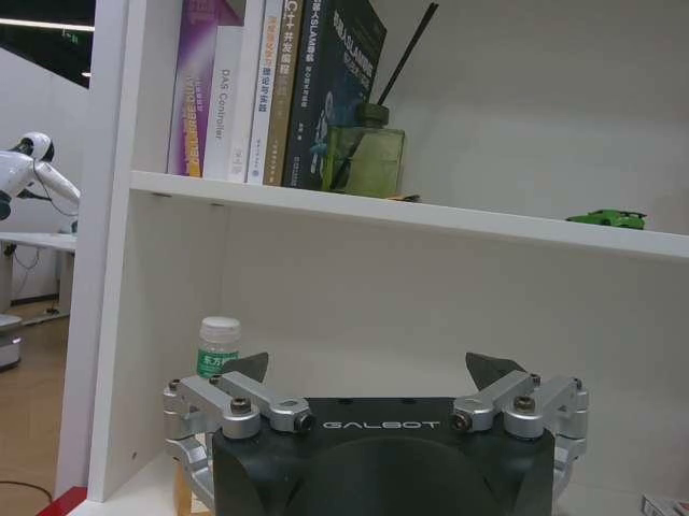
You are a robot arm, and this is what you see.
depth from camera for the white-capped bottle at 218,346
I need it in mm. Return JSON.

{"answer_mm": 432}

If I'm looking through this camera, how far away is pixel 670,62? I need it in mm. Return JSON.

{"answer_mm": 551}

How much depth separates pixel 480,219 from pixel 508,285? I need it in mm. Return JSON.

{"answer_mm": 229}

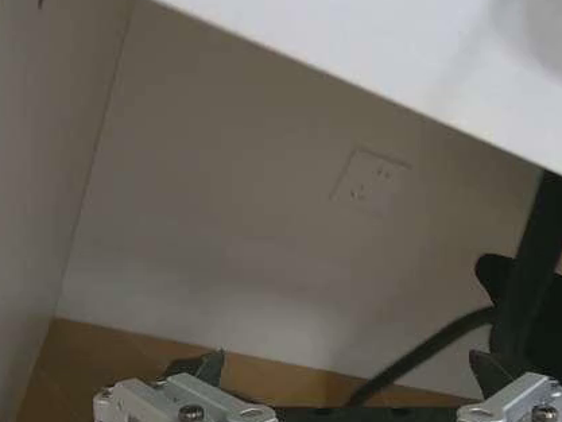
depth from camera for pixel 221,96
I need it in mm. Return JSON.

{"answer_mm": 662}

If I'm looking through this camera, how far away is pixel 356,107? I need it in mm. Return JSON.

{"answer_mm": 693}

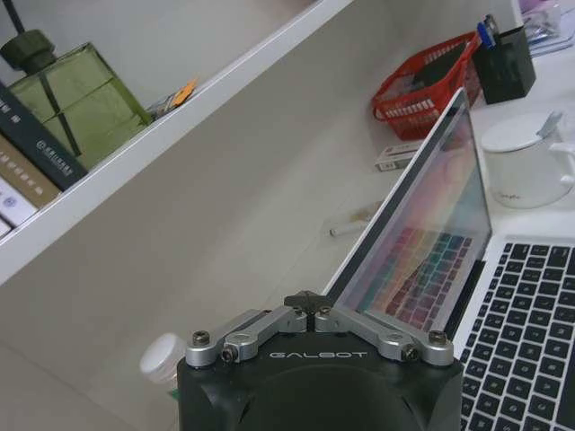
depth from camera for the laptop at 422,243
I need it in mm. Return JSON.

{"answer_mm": 320}

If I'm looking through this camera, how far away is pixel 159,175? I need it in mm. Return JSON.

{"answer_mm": 502}

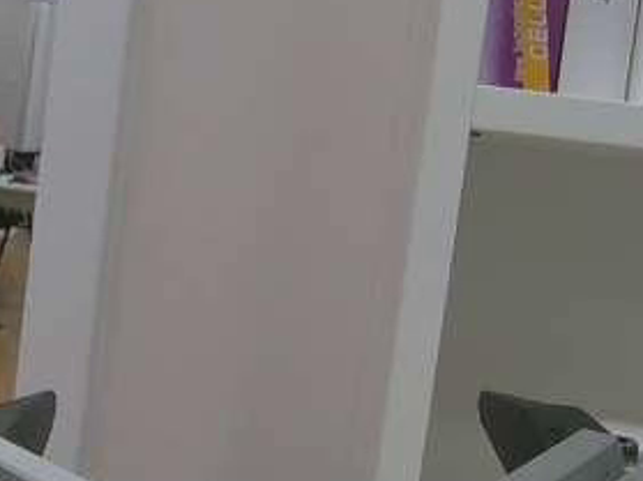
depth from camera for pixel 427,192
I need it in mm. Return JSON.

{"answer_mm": 376}

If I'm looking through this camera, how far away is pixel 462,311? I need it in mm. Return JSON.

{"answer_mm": 620}

